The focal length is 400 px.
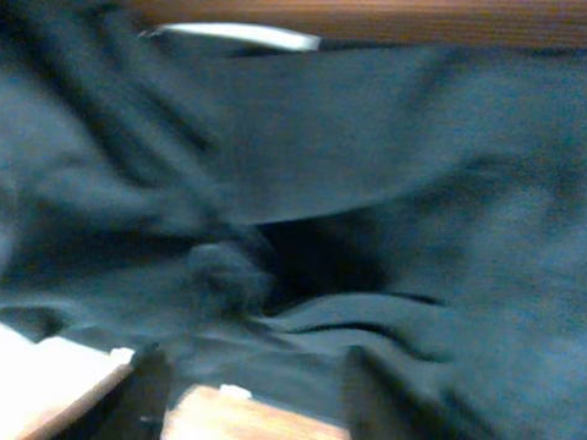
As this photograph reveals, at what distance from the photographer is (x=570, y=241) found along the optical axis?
0.559 feet

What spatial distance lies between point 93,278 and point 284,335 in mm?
91

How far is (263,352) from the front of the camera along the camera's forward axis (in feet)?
0.687

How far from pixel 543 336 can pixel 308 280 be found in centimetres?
10.3

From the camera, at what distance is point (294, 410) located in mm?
218

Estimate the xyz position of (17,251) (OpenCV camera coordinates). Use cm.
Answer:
(-13.8, 1.6, 18.5)

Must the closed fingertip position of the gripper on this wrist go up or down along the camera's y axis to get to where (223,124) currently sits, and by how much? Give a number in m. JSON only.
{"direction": "up", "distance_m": 0.075}

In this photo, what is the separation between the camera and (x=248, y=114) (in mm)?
164

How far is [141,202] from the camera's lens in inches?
6.99

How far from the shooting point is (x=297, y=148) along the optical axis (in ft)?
0.542

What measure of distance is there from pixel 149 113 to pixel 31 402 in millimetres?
246

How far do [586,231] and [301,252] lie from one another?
11.4cm

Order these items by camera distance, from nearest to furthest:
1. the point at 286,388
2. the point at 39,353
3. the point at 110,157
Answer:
the point at 110,157
the point at 286,388
the point at 39,353

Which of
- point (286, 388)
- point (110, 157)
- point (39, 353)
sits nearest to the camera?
point (110, 157)

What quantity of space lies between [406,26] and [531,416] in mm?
185

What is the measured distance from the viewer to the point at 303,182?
0.168 meters

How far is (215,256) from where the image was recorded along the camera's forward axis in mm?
178

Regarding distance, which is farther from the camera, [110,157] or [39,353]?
[39,353]

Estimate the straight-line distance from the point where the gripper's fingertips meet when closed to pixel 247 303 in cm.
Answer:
8.7

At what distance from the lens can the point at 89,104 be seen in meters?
0.173

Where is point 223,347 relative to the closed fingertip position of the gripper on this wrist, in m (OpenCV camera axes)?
(-0.025, 0.029, 0.100)

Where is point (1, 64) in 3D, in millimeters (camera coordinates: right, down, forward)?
(-137, -74, 172)

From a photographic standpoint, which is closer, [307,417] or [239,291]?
[239,291]

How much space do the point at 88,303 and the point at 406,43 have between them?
0.179 meters

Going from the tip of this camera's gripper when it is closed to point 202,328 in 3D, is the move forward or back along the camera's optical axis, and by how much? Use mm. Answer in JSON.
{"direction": "forward", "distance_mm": 85}

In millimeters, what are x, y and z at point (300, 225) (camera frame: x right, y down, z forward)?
(3, 3, 184)

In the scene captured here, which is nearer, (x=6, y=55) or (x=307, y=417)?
(x=6, y=55)
